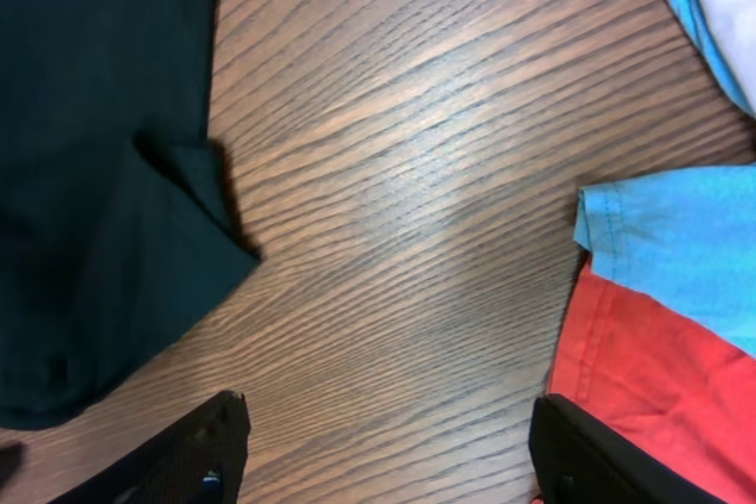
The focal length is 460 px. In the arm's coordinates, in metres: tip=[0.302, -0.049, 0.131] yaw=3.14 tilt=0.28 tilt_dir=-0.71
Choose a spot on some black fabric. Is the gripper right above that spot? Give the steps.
Black fabric: at (94, 258)
Going straight down, the gripper lands at: (449, 252)
Error right in the image ≈ -0.222 m
Error up in the image ≈ -0.017 m
Image right, in the arm's axes = (cos(yaw), sin(yaw)) = (cos(3.14), sin(3.14)) = (-1.000, 0.002)
Image up, in the arm's axes = (-sin(yaw), cos(yaw)) = (-0.002, -1.000)
Move = error right × image right + error up × image up = -0.222 × (-1.000, 0.002) + (-0.017) × (-0.002, -1.000) = (0.222, 0.017) m
New position = tip + move = (0.302, -0.049) + (0.222, 0.017) = (0.524, -0.032) m
Length of the move = √(0.222² + 0.017²) = 0.223 m
Lined up (within 0.02 m)? 0.223 ≥ 0.02, so no
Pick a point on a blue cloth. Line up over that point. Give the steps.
Blue cloth: at (697, 235)
Going straight down, the gripper lands at: (449, 252)
Error right in the image ≈ 0.103 m
Error up in the image ≈ 0.017 m
Image right, in the arm's axes = (cos(yaw), sin(yaw)) = (cos(3.14), sin(3.14)) = (-1.000, 0.002)
Image up, in the arm's axes = (-sin(yaw), cos(yaw)) = (-0.002, -1.000)
Move = error right × image right + error up × image up = 0.103 × (-1.000, 0.002) + 0.017 × (-0.002, -1.000) = (-0.103, -0.017) m
New position = tip + move = (0.302, -0.049) + (-0.103, -0.017) = (0.199, -0.066) m
Length of the move = √((-0.103)² + (-0.017)²) = 0.104 m
Lined up before the move (within 0.02 m)? 0.104 ≥ 0.02, so no
